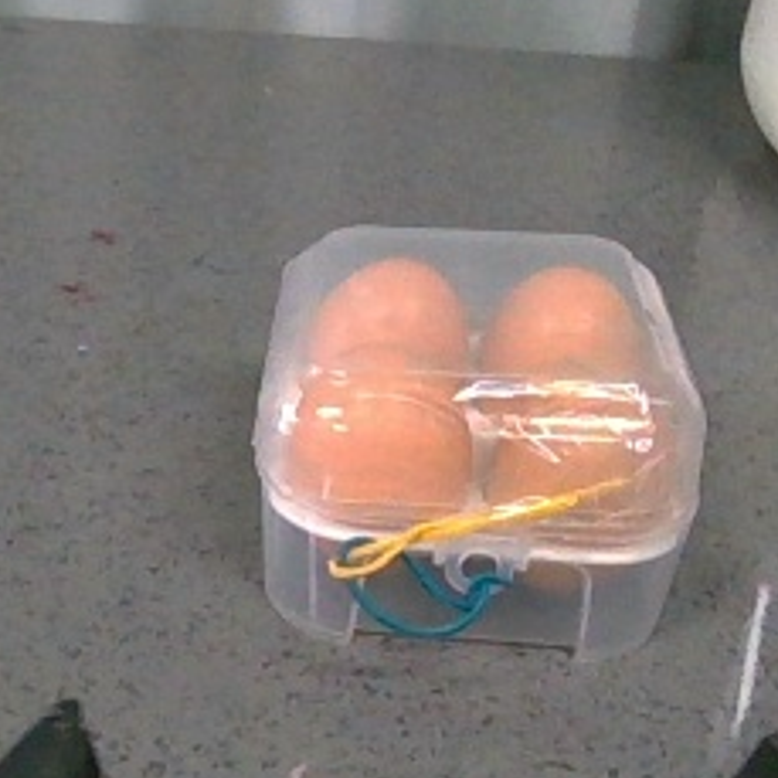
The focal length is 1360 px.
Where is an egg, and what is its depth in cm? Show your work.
Pixel: (382, 453)
Edge pixels: (287, 446), (470, 446)
Span in pixels = 470 - 287 = 183 px
Actual span ≈ 4.0 cm
Distance = focal length · actual span / span in pixels = 1360 · 4.0 / 183 = 29.7 cm
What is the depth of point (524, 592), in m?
0.31
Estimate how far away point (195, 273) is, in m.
0.48
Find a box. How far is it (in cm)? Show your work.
Pixel: (480, 412)
Edge pixels: (256, 423), (696, 455)
Span in pixels = √((696 - 256)² + (455 - 423)²) = 441 px
Actual span ≈ 9.8 cm
Distance = focal length · actual span / span in pixels = 1360 · 9.8 / 441 = 30.2 cm
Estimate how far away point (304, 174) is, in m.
0.57
